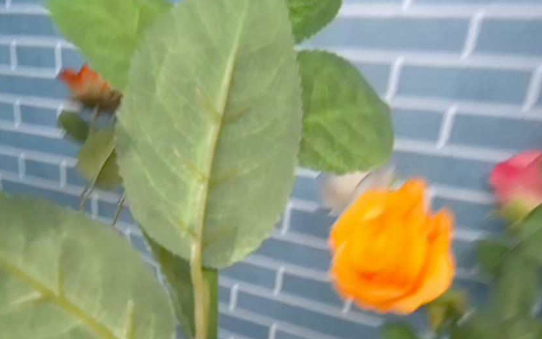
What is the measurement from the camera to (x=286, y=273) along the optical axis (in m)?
0.592

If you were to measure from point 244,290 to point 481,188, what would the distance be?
12.12 inches

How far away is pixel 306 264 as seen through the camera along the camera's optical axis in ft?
1.916

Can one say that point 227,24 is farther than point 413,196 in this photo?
No

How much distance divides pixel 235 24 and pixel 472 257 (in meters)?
0.516

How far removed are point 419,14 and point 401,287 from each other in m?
0.329

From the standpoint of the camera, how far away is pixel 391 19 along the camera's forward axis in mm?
524

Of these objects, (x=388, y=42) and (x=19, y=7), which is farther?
(x=19, y=7)

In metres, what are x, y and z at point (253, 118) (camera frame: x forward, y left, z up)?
(0.084, 0.004, 0.008)

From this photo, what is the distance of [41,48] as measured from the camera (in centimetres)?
65.3

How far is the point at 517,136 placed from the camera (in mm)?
511

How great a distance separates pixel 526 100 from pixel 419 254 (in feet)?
0.994

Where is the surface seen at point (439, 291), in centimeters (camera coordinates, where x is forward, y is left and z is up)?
(26.7, -9.5, -6.8)

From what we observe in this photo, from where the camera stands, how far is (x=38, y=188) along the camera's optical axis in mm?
694

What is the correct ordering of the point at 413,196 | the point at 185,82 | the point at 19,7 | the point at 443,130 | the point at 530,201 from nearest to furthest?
the point at 185,82 → the point at 413,196 → the point at 530,201 → the point at 443,130 → the point at 19,7

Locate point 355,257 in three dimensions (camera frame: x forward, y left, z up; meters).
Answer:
(0.292, -0.053, -0.055)

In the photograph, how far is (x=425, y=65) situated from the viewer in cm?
52.1

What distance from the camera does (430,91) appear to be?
0.523 m

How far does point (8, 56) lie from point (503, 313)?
0.731 metres

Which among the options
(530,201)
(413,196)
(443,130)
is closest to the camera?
(413,196)

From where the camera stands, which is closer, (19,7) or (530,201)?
(530,201)

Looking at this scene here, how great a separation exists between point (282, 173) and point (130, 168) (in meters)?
0.029

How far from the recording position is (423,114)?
0.527 m
